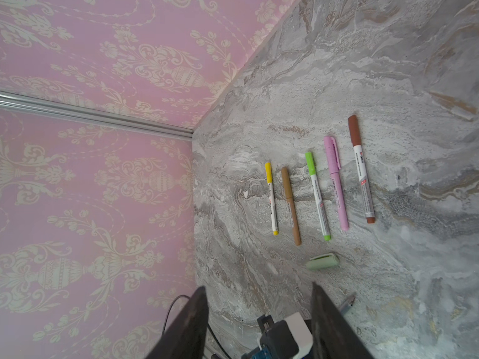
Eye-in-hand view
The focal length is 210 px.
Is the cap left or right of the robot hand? Pretty sure it's right.
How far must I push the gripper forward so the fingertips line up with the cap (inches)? I'd say 6.9 inches.
